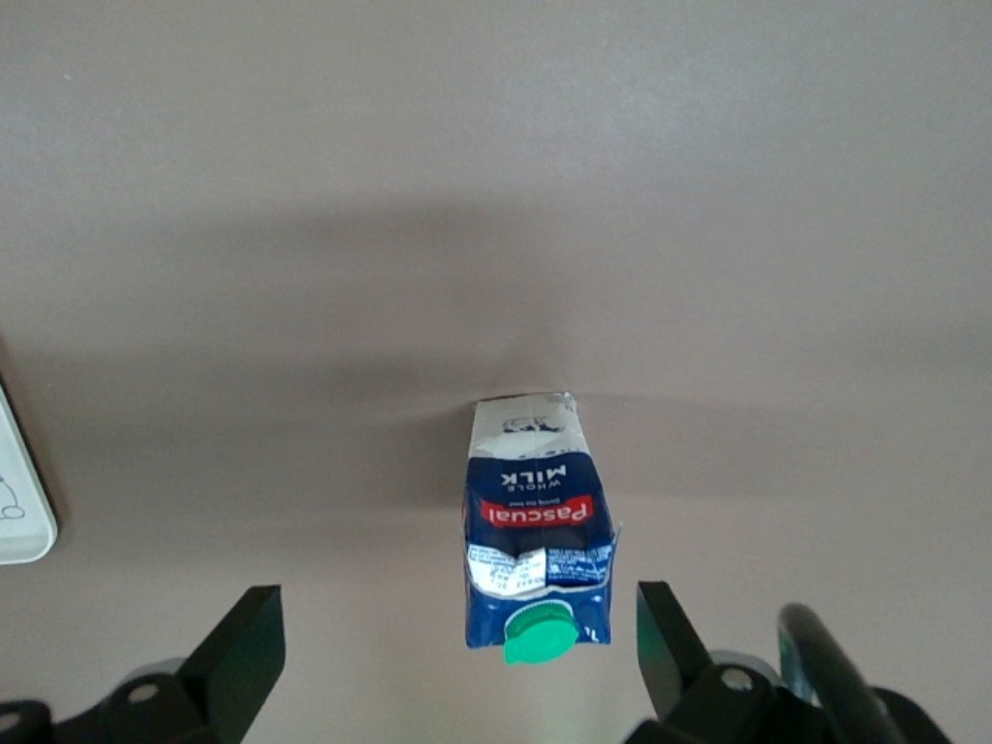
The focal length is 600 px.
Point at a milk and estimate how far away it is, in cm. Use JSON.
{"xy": [535, 529], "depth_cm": 27.6}
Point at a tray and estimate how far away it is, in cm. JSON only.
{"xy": [17, 512], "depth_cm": 49.3}
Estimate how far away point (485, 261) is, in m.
0.416
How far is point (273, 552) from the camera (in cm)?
50.8
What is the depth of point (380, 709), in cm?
57.0
